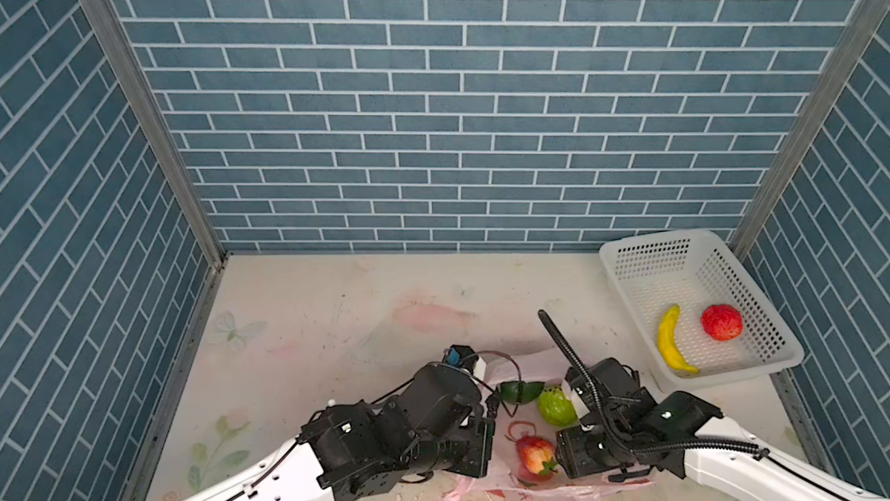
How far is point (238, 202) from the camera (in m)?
1.171
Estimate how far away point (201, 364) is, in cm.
105.9
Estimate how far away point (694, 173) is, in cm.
112.0
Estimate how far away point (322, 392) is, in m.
1.014
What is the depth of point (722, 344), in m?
1.082
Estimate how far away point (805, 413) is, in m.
1.045
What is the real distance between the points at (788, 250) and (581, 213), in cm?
41.5
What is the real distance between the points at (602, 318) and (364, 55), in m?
0.670
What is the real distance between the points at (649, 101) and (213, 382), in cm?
96.5
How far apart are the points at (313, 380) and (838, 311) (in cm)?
94.8
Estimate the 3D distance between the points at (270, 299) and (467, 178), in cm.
49.4
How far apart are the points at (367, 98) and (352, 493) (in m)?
0.734
